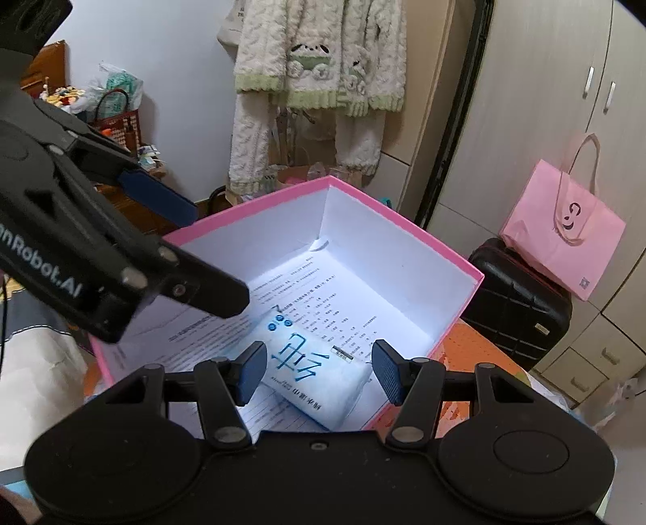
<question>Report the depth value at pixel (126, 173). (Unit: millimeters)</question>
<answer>139 millimeters</answer>
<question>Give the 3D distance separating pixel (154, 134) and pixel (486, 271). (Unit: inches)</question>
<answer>53.1 inches</answer>
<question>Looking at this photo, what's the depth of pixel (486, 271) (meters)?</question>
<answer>0.713 meters</answer>
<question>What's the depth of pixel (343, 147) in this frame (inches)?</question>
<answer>42.1 inches</answer>
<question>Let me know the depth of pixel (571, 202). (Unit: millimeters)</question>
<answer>560 millimeters</answer>
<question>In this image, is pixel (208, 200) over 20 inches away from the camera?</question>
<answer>Yes</answer>
